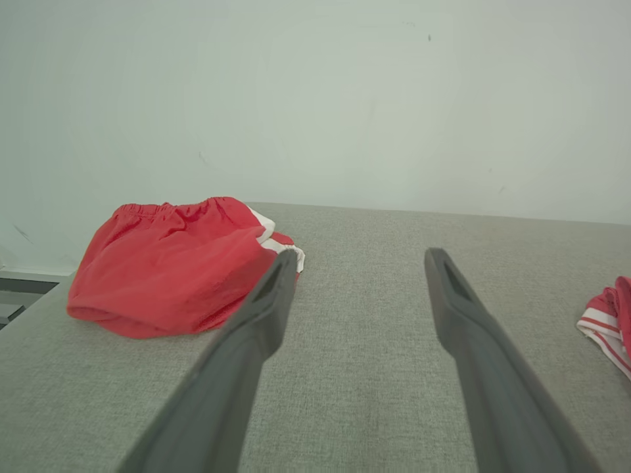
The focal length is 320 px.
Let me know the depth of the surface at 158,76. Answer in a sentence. The surface at 158,76 is at a depth of 0.586 metres.
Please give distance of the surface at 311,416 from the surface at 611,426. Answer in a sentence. The surface at 311,416 and the surface at 611,426 are 0.192 metres apart.
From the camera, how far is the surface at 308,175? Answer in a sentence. The estimated depth of the surface at 308,175 from the camera is 0.622 metres.
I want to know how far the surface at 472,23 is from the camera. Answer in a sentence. Measured from the camera, the surface at 472,23 is 0.480 metres away.
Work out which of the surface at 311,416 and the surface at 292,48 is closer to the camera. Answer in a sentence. The nearer to the camera, of the surface at 311,416 and the surface at 292,48, is the surface at 311,416.
